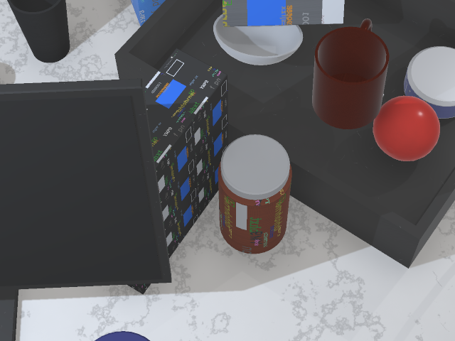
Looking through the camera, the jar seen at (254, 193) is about ninety-four centimetres away.
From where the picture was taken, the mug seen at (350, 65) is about one hundred ten centimetres away.
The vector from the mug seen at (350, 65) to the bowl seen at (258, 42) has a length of twelve centimetres.
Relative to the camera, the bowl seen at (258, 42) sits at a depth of one hundred fifteen centimetres.
